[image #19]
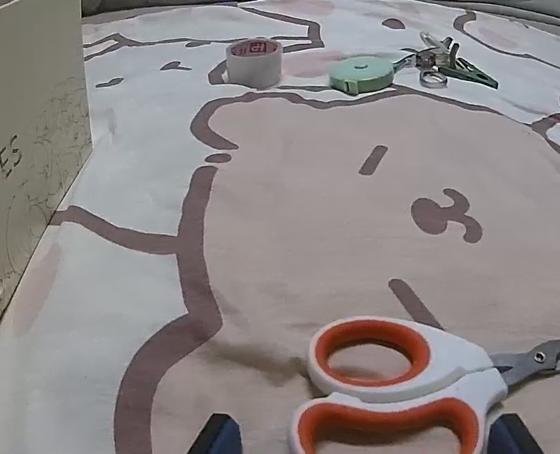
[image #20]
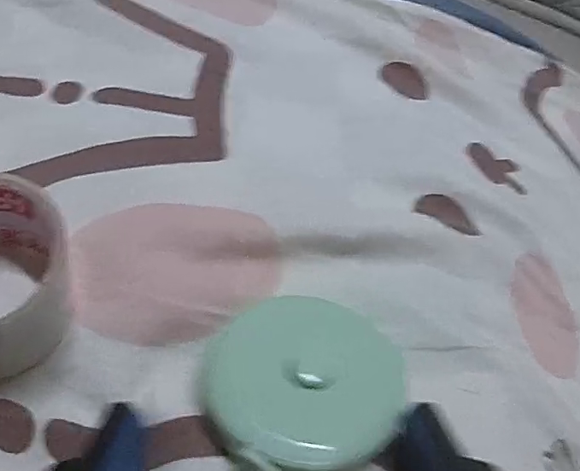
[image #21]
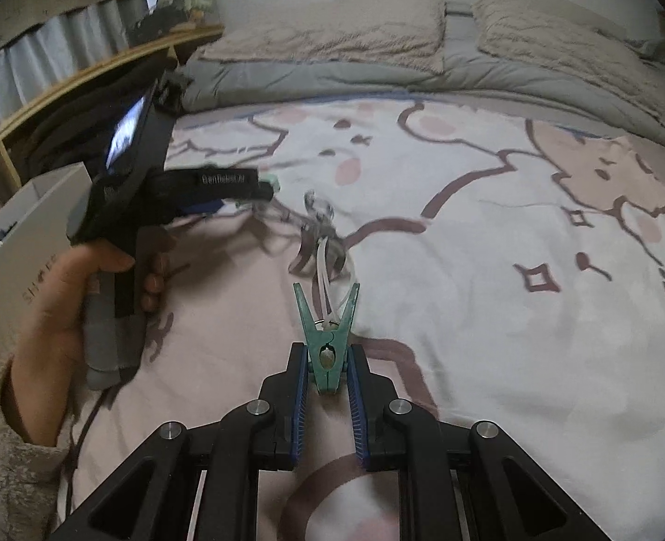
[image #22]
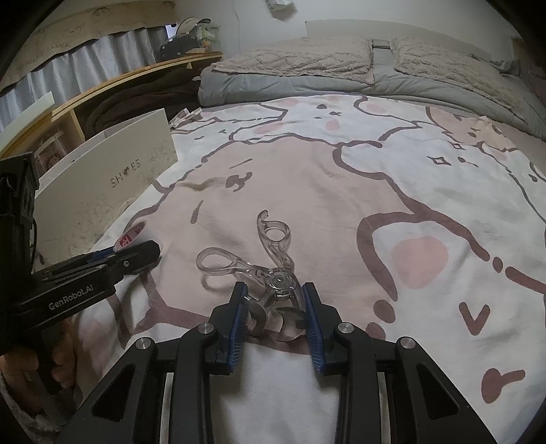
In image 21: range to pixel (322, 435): 11.0 cm
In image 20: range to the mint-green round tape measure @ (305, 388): 11.5 cm
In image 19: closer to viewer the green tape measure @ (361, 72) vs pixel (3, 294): pixel (3, 294)
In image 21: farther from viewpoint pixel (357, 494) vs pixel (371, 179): pixel (371, 179)
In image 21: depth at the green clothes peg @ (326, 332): 12.4 cm
